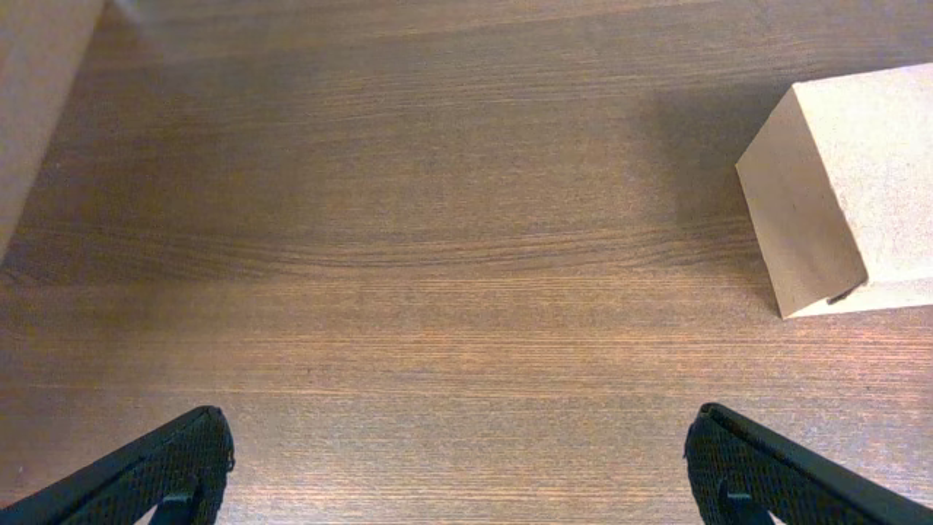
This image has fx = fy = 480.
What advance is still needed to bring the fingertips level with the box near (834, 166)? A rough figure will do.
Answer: Around 20 cm.
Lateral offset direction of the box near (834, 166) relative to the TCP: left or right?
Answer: Right.
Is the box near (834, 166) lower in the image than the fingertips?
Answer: No.
